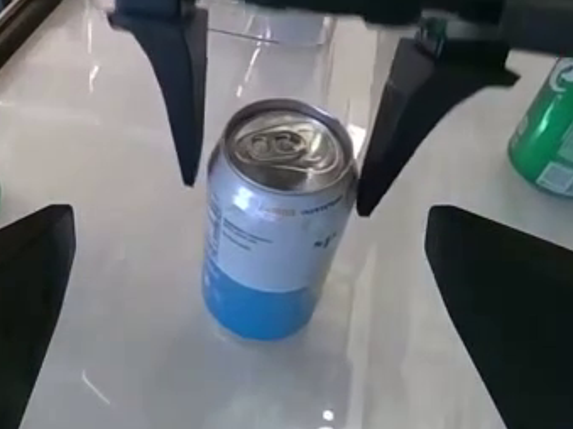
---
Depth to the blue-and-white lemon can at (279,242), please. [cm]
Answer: 22.1 centimetres.
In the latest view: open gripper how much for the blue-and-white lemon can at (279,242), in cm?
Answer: 5.8 centimetres.
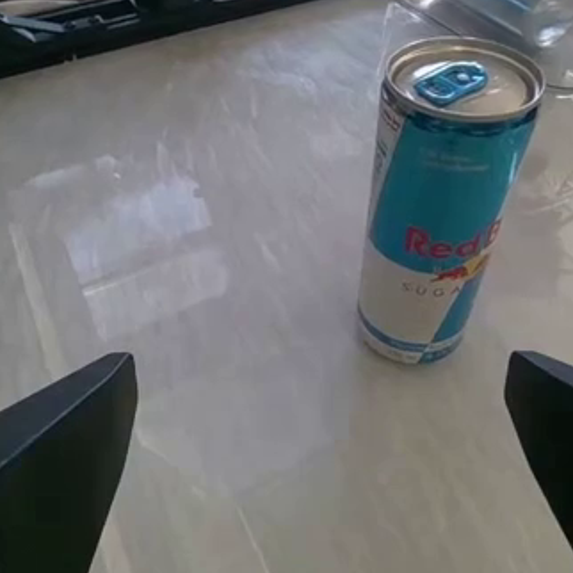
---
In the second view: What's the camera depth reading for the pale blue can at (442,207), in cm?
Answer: 19.9 centimetres.
